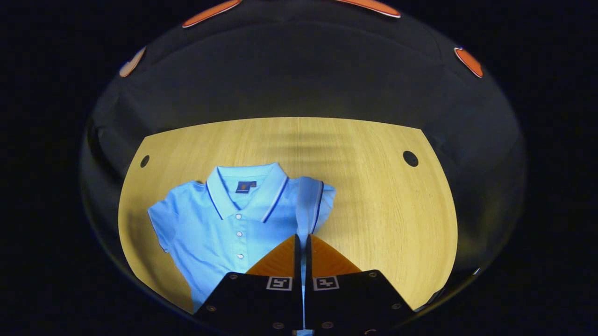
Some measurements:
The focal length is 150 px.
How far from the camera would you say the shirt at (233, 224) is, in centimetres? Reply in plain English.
Roughly 23.2 cm from the viewpoint.
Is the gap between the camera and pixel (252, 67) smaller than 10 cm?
no
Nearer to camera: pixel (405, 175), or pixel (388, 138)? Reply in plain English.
I'd say pixel (405, 175).
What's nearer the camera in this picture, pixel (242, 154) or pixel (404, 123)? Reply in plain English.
Pixel (242, 154) is closest.
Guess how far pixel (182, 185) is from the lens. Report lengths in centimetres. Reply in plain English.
Around 26.4 cm.
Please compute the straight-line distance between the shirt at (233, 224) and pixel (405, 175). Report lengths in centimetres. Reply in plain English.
About 39.7 cm, straight-line.
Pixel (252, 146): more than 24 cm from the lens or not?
yes
